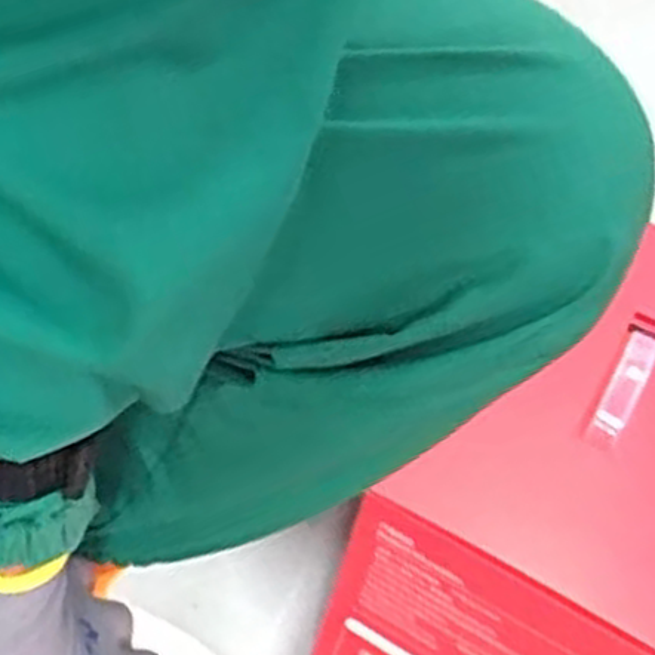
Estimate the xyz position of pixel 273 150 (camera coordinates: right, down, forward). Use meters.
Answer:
(-0.015, -0.050, 0.300)

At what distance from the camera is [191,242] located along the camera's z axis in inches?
11.62

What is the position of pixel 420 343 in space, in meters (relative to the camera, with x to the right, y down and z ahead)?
(0.029, 0.004, 0.346)

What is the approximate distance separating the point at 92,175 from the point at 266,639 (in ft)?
1.642

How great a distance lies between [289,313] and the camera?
34.7cm

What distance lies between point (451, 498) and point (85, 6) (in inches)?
14.27

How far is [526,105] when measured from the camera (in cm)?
31.4

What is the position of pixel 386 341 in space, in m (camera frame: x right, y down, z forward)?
(0.018, 0.004, 0.347)

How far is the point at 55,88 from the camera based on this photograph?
0.868ft

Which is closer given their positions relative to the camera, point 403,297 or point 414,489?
point 403,297

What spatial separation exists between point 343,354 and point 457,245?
0.181 feet

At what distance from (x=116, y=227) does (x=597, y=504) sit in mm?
373

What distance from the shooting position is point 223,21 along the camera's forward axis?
10.64 inches

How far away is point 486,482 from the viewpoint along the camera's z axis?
1.882ft

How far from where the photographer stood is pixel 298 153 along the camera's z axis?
30.9 centimetres

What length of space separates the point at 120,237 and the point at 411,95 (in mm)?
94

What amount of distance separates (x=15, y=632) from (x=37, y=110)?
0.199 metres

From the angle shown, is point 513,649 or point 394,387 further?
point 513,649

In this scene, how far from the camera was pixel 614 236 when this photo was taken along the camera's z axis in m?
0.345

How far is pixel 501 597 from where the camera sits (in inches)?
21.59
